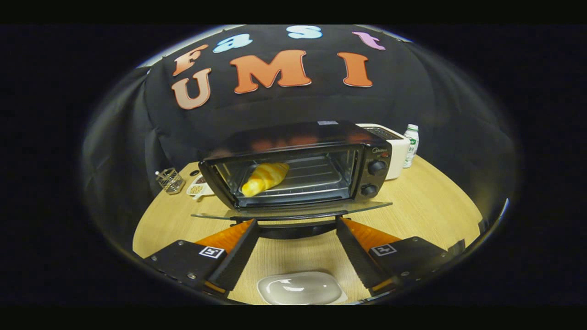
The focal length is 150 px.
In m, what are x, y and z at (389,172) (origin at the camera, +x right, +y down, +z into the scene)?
(0.278, 0.003, 0.391)

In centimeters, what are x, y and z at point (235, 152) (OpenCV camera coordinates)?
(-11.9, -4.0, 27.0)

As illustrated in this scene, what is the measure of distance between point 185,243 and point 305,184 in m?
0.311

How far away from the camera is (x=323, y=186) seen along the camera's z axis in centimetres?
35.9

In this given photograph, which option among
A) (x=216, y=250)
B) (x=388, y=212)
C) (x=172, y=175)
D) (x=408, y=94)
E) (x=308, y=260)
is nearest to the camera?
(x=216, y=250)

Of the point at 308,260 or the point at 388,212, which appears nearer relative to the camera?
the point at 308,260

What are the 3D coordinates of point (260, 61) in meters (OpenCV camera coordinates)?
(-0.174, -0.598, 0.508)

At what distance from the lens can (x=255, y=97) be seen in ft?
2.098

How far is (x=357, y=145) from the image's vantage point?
0.819 ft

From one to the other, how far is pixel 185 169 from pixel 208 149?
0.738 feet

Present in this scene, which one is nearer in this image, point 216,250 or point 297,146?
point 216,250

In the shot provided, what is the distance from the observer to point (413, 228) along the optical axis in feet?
0.830

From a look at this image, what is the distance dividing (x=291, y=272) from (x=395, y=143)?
426 mm

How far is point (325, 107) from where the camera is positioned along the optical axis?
678 mm

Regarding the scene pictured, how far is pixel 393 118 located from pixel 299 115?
548 millimetres

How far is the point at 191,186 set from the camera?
488mm

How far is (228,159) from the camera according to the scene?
25.7 cm

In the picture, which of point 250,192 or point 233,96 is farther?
point 233,96

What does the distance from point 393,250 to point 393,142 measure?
36.3cm

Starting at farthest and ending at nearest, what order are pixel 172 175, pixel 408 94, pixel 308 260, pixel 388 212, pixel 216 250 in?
pixel 408 94, pixel 172 175, pixel 388 212, pixel 308 260, pixel 216 250

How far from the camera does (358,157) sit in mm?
260

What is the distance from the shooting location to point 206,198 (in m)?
0.428

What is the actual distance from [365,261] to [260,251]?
0.854ft
